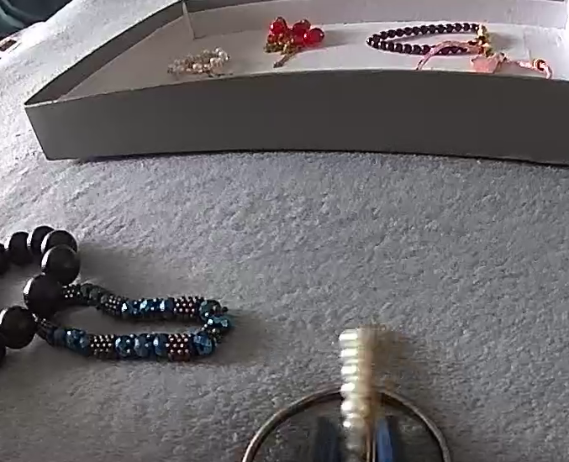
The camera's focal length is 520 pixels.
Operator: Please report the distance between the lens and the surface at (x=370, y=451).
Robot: approx. 4.3 in
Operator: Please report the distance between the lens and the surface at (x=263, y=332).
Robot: approx. 5.8 in
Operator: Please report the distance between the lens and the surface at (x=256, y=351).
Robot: approx. 5.6 in
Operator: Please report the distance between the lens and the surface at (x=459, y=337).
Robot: approx. 5.2 in
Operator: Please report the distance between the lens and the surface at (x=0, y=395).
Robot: approx. 5.9 in
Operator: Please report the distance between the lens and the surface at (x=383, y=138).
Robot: approx. 8.0 in
